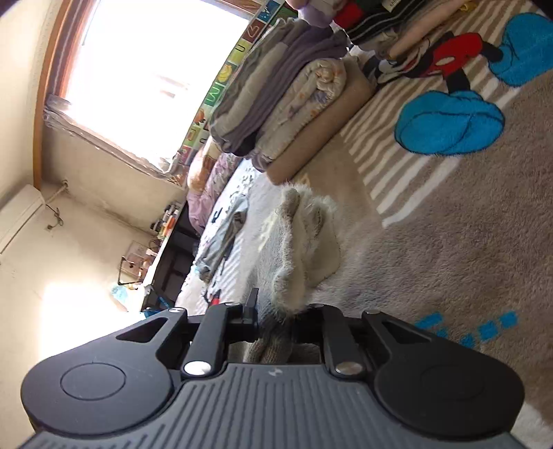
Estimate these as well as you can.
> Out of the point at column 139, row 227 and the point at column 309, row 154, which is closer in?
The nearer one is the point at column 309, row 154.
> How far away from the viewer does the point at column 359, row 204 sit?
Estimated at 235 millimeters.
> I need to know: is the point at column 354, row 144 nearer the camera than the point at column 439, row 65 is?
no
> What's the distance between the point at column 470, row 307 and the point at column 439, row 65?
I'd say 247 millimeters.
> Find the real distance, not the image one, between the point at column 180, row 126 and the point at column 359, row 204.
The distance is about 1868 millimeters.
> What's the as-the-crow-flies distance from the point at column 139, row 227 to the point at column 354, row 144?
I get 2551 millimeters.
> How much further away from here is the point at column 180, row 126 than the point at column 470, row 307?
About 1642 millimeters further away.
